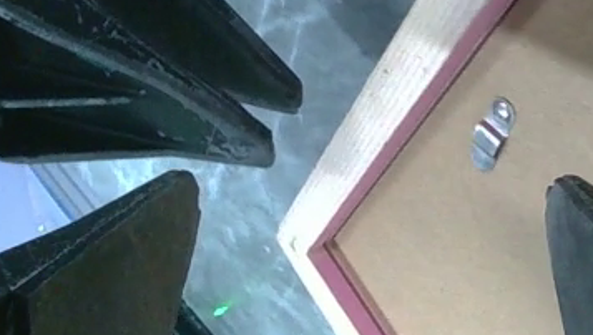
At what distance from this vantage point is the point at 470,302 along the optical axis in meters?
0.207

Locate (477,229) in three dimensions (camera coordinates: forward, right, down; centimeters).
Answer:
(19.3, 4.9, 1.7)

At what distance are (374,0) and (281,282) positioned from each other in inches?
6.61

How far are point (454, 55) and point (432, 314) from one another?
3.76 inches

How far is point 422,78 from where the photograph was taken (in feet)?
0.566

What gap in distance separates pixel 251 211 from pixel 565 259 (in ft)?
0.722

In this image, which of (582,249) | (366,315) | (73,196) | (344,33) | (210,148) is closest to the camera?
(582,249)

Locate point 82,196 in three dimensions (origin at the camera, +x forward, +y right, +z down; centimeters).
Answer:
(58.3, -16.1, 2.0)

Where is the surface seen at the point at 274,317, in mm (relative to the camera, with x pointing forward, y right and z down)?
(361, -9, 72)

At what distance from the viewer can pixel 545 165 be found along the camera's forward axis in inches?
6.42

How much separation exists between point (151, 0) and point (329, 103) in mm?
76

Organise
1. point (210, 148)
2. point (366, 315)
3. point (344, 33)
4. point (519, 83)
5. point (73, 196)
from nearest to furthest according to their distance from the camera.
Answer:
point (519, 83), point (210, 148), point (344, 33), point (366, 315), point (73, 196)

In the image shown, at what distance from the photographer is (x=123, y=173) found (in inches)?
18.72

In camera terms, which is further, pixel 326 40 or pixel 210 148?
pixel 326 40

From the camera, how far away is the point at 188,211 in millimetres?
152

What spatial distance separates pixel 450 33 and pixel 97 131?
0.341ft

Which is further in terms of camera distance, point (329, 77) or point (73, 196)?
point (73, 196)

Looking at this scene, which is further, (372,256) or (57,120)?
(372,256)

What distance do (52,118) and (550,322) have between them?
0.473 ft

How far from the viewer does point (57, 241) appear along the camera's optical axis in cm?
11.1

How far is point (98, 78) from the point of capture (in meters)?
0.190

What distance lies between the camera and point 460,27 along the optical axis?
6.10 inches

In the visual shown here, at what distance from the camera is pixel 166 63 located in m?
0.183
